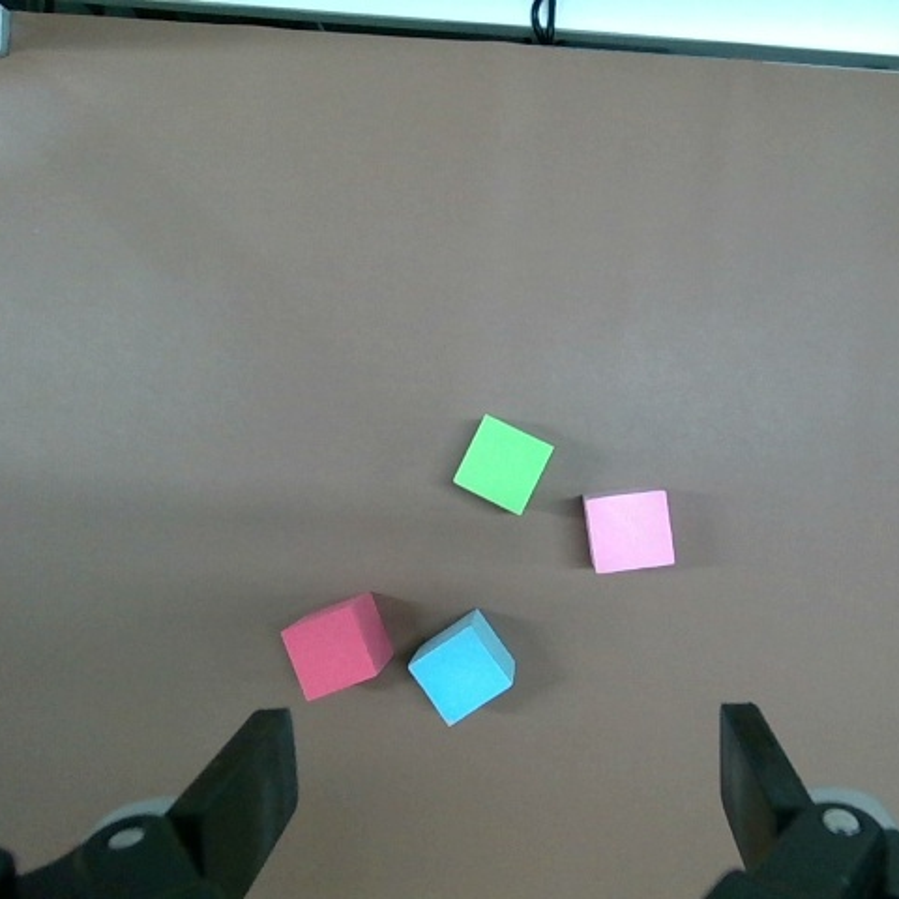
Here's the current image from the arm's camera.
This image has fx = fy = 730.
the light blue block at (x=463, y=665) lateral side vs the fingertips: Left
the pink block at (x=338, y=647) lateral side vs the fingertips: Left
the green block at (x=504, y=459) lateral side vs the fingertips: Left
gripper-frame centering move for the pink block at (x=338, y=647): 15.7 cm left, 13.9 cm down
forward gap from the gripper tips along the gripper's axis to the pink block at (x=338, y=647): 39.1 cm
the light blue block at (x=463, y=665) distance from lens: 56.5 cm
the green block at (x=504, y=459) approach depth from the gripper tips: 40.4 cm
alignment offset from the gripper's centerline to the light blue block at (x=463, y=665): 5.8 cm left, 15.2 cm down
